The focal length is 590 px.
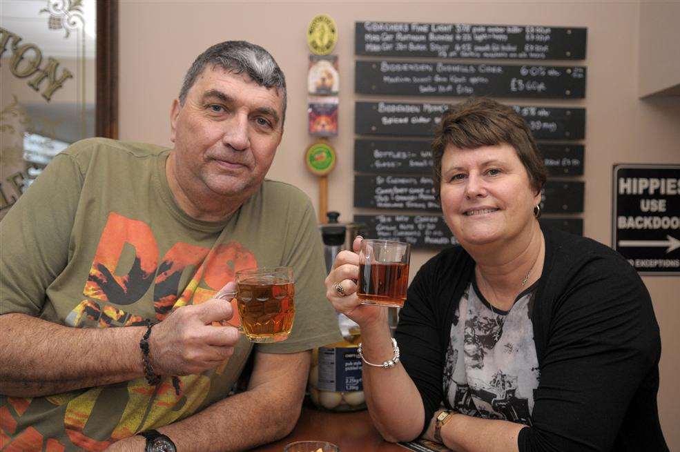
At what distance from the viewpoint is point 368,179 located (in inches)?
113

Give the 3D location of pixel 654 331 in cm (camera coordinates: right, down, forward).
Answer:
(79, 26, 149)

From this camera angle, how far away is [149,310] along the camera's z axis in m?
1.53

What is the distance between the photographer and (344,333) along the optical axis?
1.80m

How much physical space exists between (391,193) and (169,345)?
1.76m

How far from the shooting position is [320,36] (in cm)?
284

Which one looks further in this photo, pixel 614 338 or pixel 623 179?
pixel 623 179

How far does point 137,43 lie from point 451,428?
231cm

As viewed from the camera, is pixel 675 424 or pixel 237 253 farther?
pixel 675 424

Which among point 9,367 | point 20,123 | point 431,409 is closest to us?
point 9,367

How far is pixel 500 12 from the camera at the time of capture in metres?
2.92

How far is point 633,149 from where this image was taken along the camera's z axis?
2.95 m

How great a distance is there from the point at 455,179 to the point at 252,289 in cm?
70

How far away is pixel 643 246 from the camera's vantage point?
2939 millimetres

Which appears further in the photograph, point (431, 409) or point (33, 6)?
point (33, 6)

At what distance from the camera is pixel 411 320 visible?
5.90 ft

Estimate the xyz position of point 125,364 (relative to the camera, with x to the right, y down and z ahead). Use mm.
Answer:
(-493, 318, 1367)

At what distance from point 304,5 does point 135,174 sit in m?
1.56

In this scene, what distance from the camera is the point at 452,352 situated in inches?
68.1

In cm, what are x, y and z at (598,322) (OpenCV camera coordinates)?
(65, 24, 148)

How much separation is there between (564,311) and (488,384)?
0.94ft

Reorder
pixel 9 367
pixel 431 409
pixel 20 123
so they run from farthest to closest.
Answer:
pixel 20 123 > pixel 431 409 > pixel 9 367

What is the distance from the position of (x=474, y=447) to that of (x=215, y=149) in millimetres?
1015
